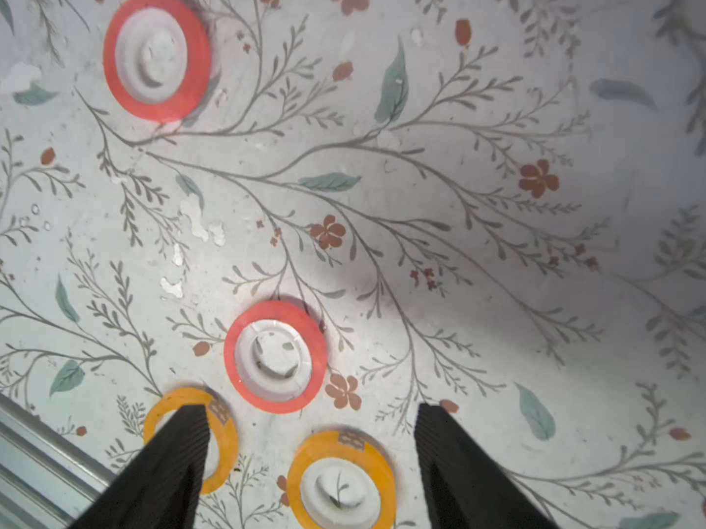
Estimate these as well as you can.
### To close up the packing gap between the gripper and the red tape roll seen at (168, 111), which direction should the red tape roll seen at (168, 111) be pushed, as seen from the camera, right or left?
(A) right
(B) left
(A) right

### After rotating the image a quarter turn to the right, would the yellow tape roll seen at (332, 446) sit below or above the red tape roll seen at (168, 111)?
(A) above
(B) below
(B) below

